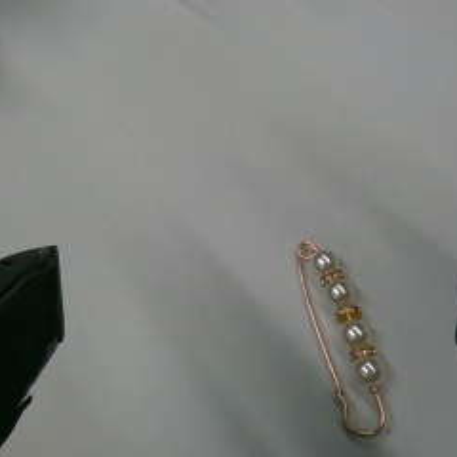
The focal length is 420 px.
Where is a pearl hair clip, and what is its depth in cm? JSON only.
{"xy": [370, 372], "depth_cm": 14.8}
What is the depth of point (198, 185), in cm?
20.4
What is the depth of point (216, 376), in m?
0.16
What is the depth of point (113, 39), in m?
0.27
